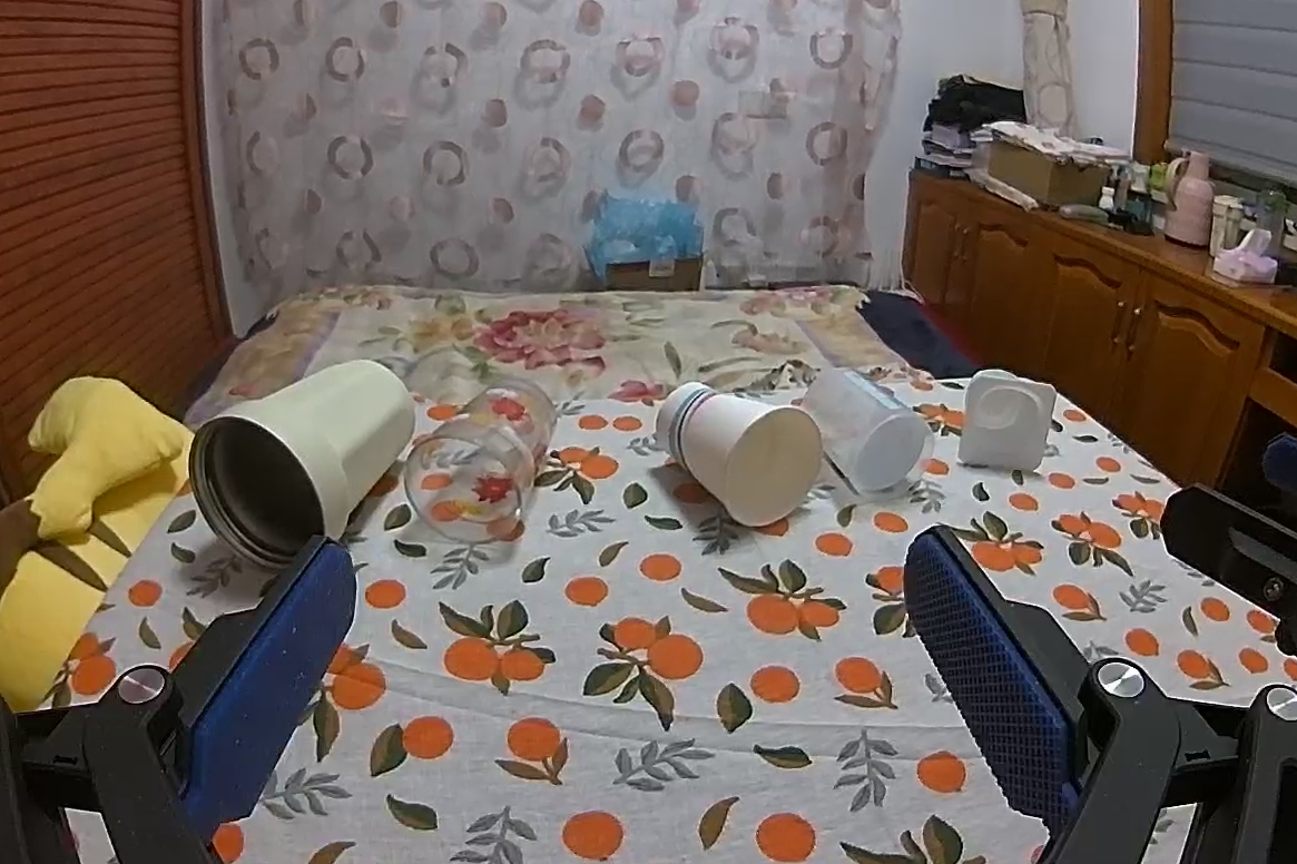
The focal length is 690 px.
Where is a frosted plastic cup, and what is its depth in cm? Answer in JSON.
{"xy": [867, 430], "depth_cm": 37.9}
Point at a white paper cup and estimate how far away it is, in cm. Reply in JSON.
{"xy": [742, 452], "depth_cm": 35.1}
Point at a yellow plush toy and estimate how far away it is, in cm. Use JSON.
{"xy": [60, 536], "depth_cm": 40.5}
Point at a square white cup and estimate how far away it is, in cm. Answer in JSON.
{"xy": [1006, 421], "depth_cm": 41.4}
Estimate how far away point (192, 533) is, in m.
0.334
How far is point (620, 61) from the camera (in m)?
2.096
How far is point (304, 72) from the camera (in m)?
1.945
